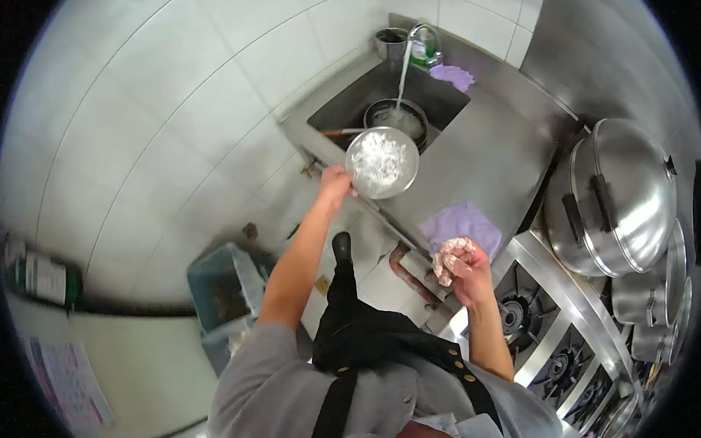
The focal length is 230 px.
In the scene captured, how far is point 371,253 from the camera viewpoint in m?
1.467

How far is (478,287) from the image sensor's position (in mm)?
310

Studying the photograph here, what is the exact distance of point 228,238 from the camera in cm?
107.0

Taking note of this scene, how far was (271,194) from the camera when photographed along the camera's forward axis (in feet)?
3.882

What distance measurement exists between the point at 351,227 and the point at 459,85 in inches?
41.37

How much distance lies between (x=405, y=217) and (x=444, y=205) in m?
0.119

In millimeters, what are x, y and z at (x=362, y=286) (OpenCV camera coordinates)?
(73, 433, 1466)

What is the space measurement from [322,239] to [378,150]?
280mm

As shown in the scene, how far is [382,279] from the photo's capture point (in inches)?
56.79

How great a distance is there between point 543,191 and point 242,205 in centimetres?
127.7

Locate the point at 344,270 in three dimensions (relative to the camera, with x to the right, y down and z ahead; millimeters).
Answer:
(-34, 269, 1212)

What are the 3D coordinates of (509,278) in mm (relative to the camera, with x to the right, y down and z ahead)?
(511, 194, 608)

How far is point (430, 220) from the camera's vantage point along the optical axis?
2.017 ft

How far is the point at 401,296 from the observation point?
1.377 m

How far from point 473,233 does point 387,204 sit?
0.264 metres

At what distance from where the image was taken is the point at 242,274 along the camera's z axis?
3.026 ft

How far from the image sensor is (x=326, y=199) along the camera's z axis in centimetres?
46.7
